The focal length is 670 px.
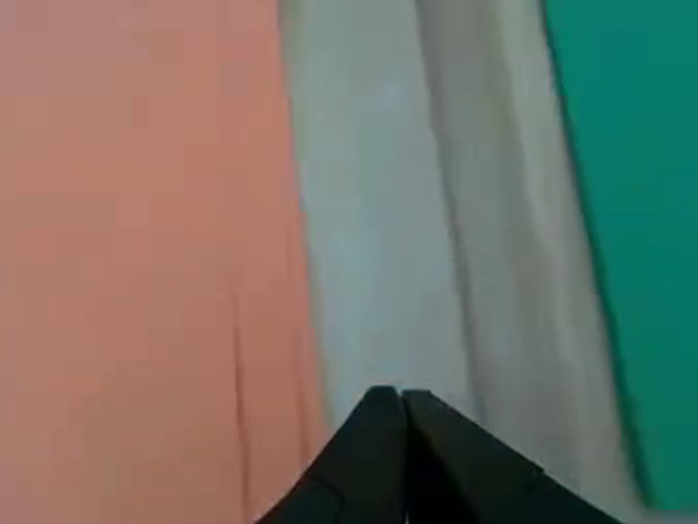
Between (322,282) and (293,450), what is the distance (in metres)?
0.032

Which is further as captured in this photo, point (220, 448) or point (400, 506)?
point (220, 448)

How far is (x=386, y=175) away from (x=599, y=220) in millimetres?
43

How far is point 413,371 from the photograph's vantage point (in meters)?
0.124

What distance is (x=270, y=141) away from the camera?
0.142 metres

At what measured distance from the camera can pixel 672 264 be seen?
129 millimetres

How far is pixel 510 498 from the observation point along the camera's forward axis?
0.219ft

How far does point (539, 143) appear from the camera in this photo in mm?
140

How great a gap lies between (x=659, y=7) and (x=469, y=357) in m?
0.089

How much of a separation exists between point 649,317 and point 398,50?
0.249 ft

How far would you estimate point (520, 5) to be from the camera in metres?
0.152

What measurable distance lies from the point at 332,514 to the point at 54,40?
0.135 metres

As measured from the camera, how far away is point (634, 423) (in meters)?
0.119

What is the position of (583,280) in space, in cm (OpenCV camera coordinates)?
(4.5, 0.4, 12.9)

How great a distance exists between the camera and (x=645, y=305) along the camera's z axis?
0.415ft

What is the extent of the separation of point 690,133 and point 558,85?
28 mm

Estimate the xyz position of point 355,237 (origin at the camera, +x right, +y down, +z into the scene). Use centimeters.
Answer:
(0.1, -0.5, 13.4)

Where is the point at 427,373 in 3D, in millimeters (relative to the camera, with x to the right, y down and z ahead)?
(14, 21, 124)

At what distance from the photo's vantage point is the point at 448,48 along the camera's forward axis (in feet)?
0.487

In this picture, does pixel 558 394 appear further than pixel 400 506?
Yes
